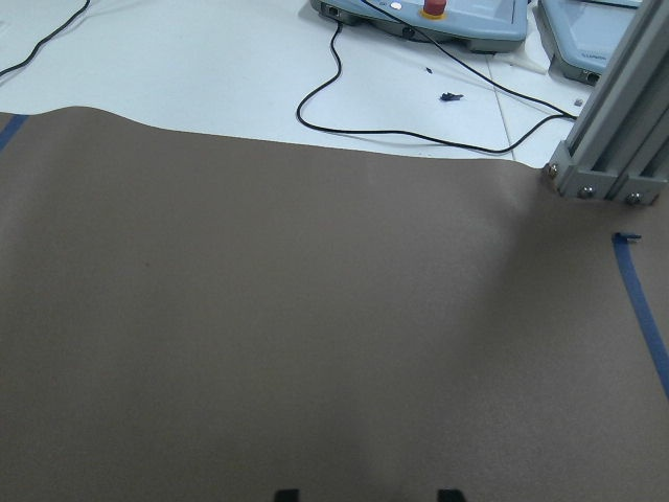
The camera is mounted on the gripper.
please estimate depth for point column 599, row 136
It's roughly 291 millimeters from the lens.

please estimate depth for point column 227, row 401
It's roughly 220 millimeters from the lens.

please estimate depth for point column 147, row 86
It's roughly 547 millimeters from the lens.

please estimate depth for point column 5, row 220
It's roughly 275 millimeters from the lens.

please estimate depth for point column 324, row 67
It's roughly 609 millimeters from the lens.

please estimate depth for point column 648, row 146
It's roughly 293 millimeters from the lens.

